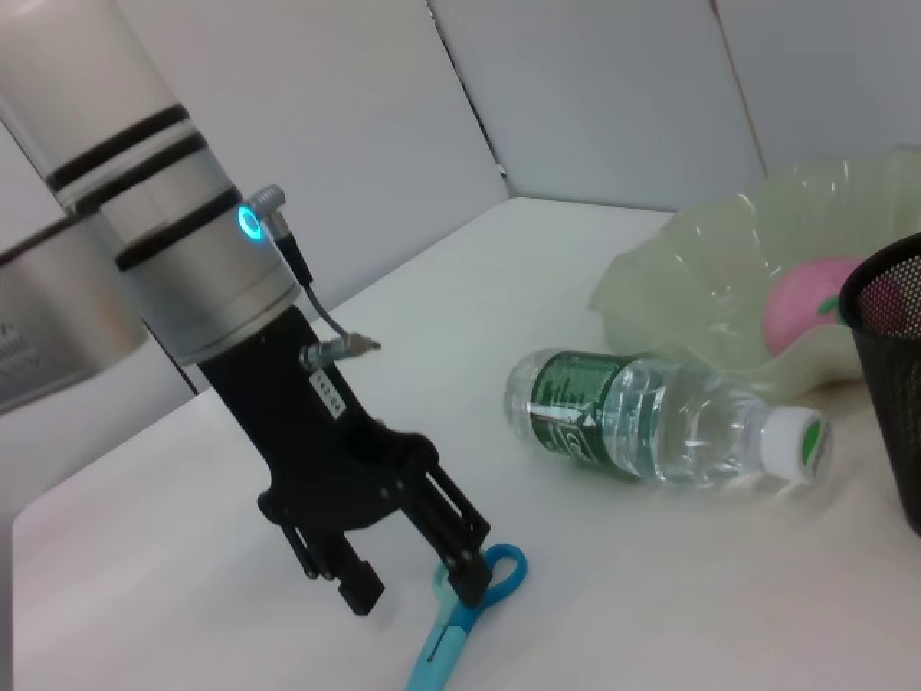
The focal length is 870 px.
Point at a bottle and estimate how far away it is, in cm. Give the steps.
Location: (662, 423)
Opposite edges: (655, 484), (679, 364)
Size in the image = √((679 - 655)² + (484 - 364)²) = 122 px
Physical size ≈ 6.1 cm
Depth = focal length × physical size / size in the image = 870 × 6.1 / 122 = 43.5 cm
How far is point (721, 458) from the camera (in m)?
0.404
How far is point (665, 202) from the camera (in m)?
0.745
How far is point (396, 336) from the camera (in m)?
0.776
